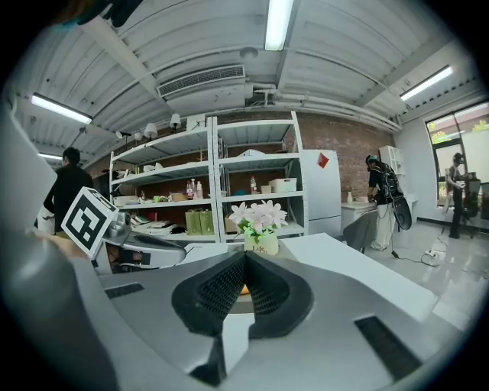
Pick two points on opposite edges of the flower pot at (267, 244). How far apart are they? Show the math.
True size ≈ 11.5 cm
Edge pixels: (243, 246), (277, 243)
Size in pixels = sqrt((277 - 243)^2 + (246 - 243)^2) = 34 px
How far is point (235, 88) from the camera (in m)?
1.276
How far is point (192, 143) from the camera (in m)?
1.516
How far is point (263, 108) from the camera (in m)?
1.682
